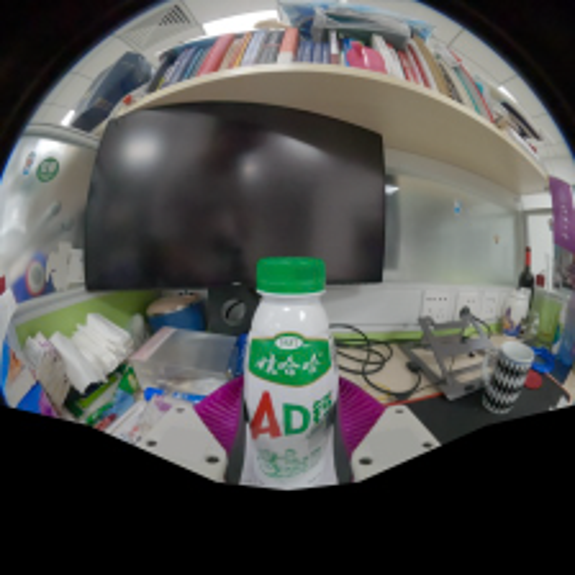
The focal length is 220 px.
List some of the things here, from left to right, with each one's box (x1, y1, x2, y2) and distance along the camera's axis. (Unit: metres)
black monitor: [85, 103, 385, 290]; 0.296 m
clear plastic box: [131, 329, 236, 395]; 0.291 m
black speaker: [205, 285, 259, 336]; 0.474 m

